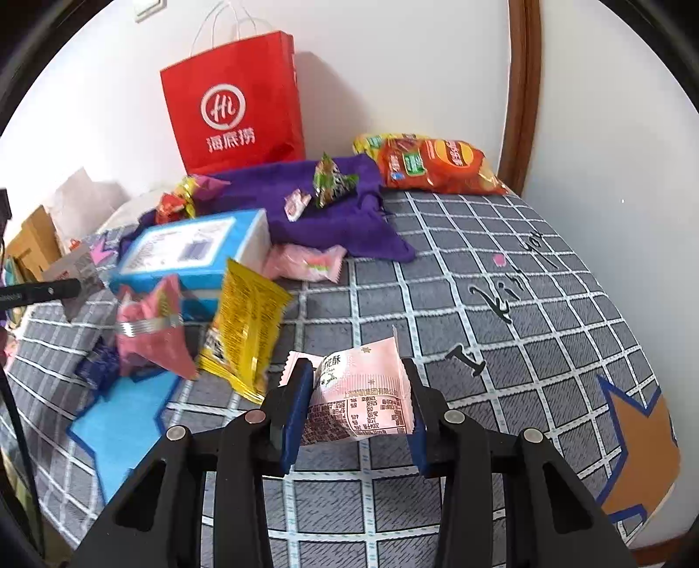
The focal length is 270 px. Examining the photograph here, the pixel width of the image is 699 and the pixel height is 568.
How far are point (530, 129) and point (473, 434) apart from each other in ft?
2.113

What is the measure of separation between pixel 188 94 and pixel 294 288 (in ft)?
1.341

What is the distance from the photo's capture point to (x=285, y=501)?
113 millimetres

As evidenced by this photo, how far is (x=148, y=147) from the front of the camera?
425mm

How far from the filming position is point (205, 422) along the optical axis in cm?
14.4

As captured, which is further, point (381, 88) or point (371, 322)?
point (381, 88)

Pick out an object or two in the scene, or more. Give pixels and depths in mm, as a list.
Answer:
- pink pastry packet (363,398): 94 mm

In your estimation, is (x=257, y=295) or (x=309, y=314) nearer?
(x=257, y=295)

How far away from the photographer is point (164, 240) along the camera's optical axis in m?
0.202

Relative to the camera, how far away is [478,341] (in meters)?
0.184

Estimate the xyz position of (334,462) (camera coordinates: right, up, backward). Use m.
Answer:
(-0.011, -0.092, -0.129)

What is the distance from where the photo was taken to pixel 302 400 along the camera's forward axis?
3.65 inches

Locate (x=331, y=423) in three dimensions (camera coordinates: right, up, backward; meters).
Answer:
(-0.009, -0.047, -0.093)

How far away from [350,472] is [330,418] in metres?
0.060

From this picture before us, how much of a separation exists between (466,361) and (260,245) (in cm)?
18.9

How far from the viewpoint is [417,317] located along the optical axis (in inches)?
8.04

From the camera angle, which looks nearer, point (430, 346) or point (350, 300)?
point (430, 346)

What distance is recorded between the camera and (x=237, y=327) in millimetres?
153
